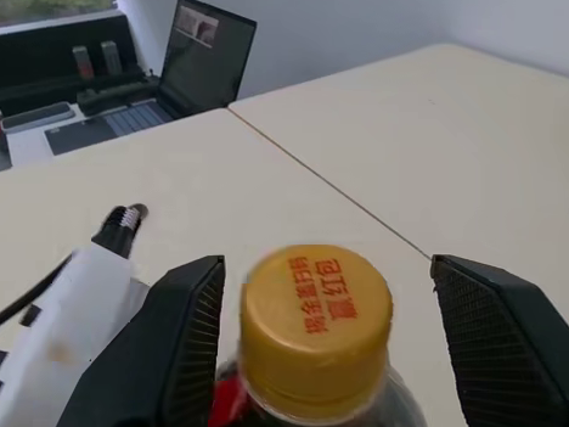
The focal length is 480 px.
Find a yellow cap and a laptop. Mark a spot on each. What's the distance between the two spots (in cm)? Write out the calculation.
Yellow cap: at (316, 309), depth ≈ 8.1 cm
Laptop: at (210, 39), depth ≈ 89.6 cm
Gap across the image ≈ 39.1 cm
Depth gap = 89.6 - 8.1 = 81.5 cm
Distance = √(gap across the image² + depth gap²) = √(39.1² + 81.5²) = 90.4 cm
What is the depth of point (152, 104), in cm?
104.2
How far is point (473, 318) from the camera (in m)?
0.085
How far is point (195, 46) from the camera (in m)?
0.934
